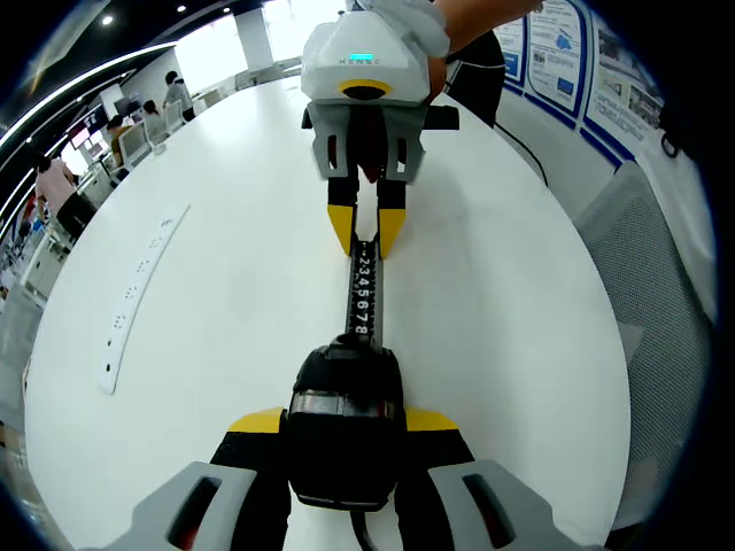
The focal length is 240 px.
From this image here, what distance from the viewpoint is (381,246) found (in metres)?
0.203

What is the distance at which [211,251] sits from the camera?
0.816 feet

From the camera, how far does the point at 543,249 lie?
8.31 inches

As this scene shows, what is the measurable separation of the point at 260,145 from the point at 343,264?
379mm

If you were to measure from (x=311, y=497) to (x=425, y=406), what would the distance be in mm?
105

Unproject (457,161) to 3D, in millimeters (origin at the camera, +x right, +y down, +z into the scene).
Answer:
(163, -201, 310)

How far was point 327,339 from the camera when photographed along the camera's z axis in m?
0.183

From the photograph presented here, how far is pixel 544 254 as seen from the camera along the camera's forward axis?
0.681 feet

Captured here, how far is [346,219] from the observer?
192mm

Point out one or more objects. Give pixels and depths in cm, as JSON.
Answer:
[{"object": "black tape measure case", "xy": [346, 411], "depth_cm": 7.6}]

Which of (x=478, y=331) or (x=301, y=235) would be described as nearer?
(x=478, y=331)

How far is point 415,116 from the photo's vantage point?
0.139 meters

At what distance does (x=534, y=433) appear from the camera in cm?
12.3

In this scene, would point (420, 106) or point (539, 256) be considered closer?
point (420, 106)

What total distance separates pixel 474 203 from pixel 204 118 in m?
1.214

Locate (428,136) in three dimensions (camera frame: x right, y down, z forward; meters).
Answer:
(0.143, -0.288, 0.367)

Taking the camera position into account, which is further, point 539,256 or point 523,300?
point 539,256

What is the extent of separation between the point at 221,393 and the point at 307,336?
88mm
